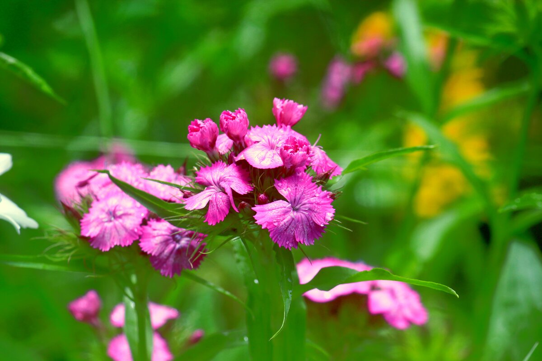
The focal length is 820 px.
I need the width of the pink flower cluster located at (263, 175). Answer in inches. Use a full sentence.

The physical width of the pink flower cluster located at (263, 175) comes out to 1.9 inches.

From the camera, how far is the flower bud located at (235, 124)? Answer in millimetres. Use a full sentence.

Along the camera's viewing axis, the flower bud located at (235, 124) is 236 millimetres out.

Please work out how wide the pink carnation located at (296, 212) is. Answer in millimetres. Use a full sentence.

Width-wise, the pink carnation located at (296, 212) comes in at 20 millimetres.

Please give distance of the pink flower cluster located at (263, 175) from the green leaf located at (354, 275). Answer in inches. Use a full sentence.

As the crow flies, the pink flower cluster located at (263, 175) to the green leaf located at (354, 275) is 1.6 inches.

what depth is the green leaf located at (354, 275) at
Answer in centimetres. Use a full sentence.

The green leaf located at (354, 275) has a depth from the camera of 23.4 centimetres.

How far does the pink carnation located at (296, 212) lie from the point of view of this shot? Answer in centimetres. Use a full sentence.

The estimated depth of the pink carnation located at (296, 212) from the camera is 22.7 centimetres.

